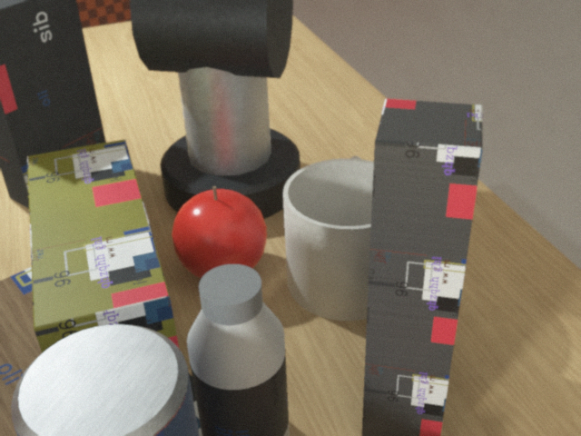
The z-distance from the camera to the mug at column 328, row 249 is 17 inches.
The distance separating the surface at column 45, row 45 and the mug at column 328, row 249 is roughly 11 inches.
From the bottle at column 238, row 357 to the surface at column 538, row 39 it is 105 inches.
Relative to the camera, the surface at column 197, row 95 is deeper than the box at column 418, row 260 by 8 inches.
Measured from the camera, the surface at column 538, row 39 is 106 inches away.
As the crow flies, the surface at column 197, row 95 to the box at column 418, row 260 is 11 inches.
Seen from the camera, the bottle at column 238, row 357 lies at a depth of 13 inches.
When the surface at column 254, row 346 and the surface at column 45, row 45 are compared by camera distance, the farther is the surface at column 45, row 45.
